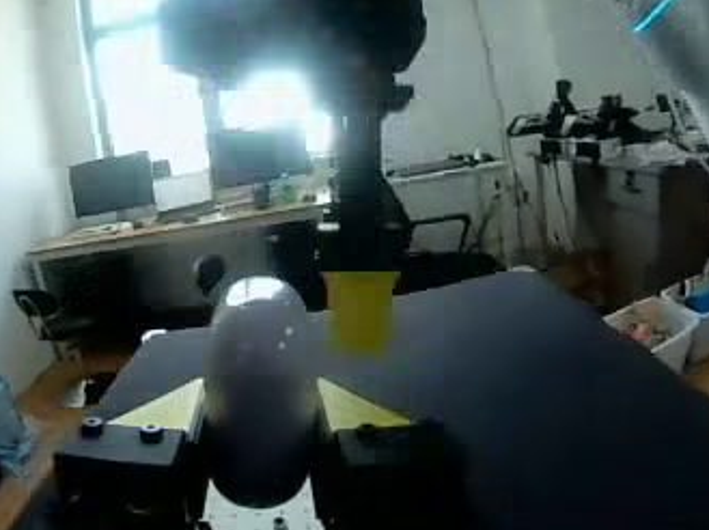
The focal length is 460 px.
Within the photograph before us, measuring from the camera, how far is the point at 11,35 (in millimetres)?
1832

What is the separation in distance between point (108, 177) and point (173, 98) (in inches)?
24.77

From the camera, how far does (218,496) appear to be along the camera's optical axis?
343mm

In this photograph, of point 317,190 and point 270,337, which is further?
point 317,190

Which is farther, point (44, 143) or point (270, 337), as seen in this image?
point (44, 143)

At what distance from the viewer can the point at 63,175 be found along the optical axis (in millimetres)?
2390

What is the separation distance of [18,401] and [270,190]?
1713mm

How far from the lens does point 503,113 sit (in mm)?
2610

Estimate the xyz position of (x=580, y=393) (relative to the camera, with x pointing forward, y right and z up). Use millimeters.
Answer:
(411, 235, -133)

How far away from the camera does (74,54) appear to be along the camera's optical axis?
7.383 feet

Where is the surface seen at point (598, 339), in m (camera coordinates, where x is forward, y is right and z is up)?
(0.497, 0.303, -0.096)

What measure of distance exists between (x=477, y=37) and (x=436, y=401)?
262.1cm

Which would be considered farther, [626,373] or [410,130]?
[410,130]

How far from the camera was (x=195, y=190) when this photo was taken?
7.392ft

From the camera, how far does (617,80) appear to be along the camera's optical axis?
7.767ft

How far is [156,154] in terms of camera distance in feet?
8.21

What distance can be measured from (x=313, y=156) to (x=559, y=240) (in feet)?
4.89
